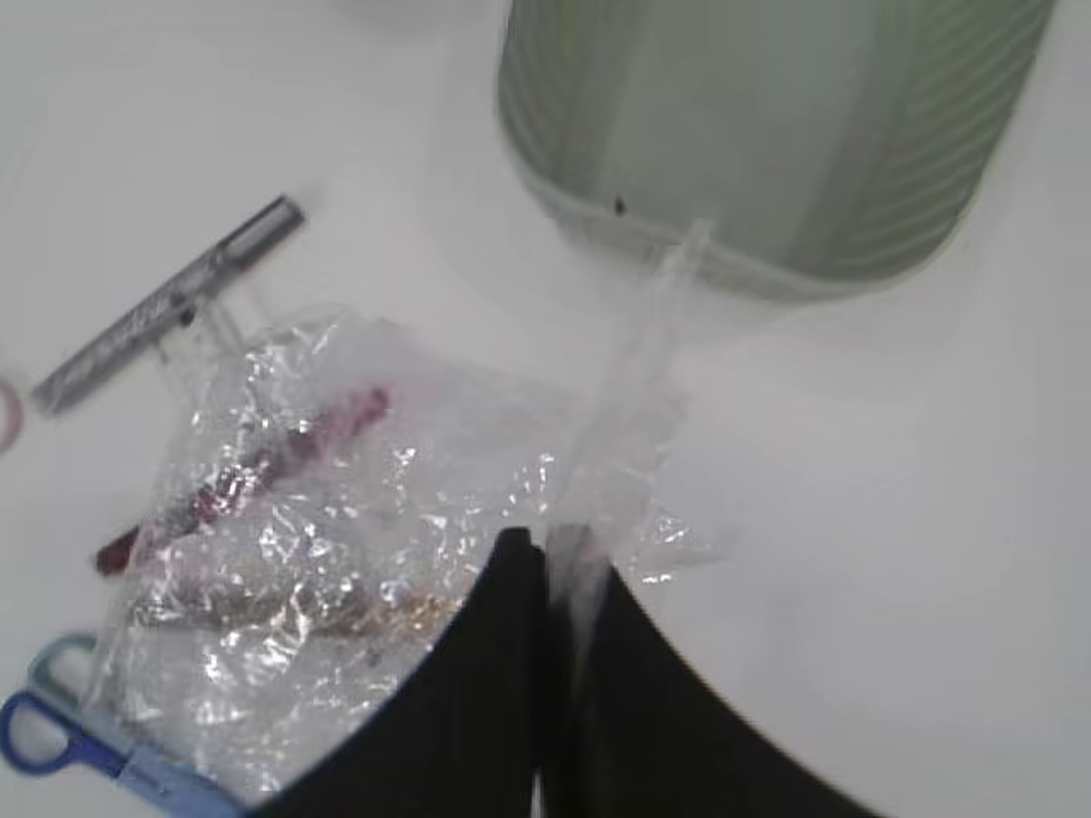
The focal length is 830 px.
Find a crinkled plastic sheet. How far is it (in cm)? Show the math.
Position in the image: (350, 467)
Endpoints: (181, 758), (436, 356)
Apparent size = √((436 - 181)² + (758 - 356)²) = 476 px
True size ≈ 18.9 cm
Depth = focal length · true size / apparent size = 830 · 18.9 / 476 = 33.0 cm
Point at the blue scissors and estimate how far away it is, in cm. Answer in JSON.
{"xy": [99, 745], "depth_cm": 33.1}
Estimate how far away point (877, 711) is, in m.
0.328
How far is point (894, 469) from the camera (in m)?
0.335
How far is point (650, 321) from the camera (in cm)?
34.5
